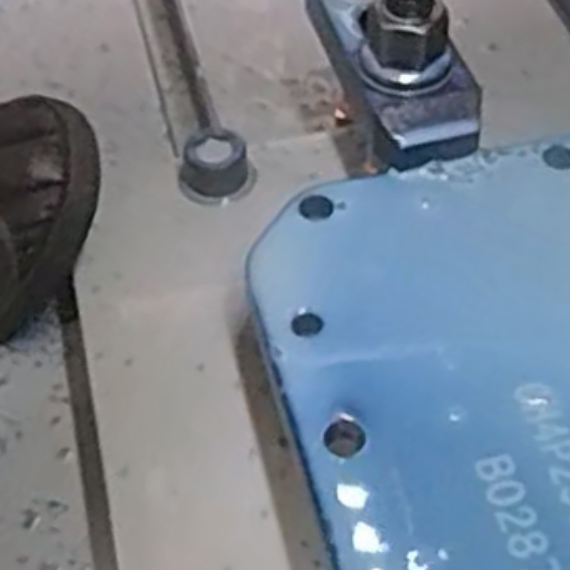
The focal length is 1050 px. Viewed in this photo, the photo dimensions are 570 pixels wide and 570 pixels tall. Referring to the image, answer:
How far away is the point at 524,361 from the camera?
0.30 meters

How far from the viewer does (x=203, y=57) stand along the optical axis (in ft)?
1.63

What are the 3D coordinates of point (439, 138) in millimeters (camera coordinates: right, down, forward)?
(51, -48, 341)

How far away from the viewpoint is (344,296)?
1.036 ft

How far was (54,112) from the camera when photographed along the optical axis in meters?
0.36

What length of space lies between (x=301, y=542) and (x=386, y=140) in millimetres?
131

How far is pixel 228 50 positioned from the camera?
496 mm

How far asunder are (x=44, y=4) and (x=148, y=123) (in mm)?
107

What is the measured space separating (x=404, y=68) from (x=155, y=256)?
0.11 meters

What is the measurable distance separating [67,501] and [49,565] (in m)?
0.02

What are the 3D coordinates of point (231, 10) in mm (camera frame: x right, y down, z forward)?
(-26, -136, 519)

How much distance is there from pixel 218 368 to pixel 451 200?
0.09 meters

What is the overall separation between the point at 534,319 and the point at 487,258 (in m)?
0.03

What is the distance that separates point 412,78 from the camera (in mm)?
344

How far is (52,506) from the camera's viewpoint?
35.0 cm

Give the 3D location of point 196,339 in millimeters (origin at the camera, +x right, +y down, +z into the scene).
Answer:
(-29, 18, 352)

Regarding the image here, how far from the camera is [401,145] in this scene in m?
0.34

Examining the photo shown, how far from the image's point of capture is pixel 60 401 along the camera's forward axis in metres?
0.38
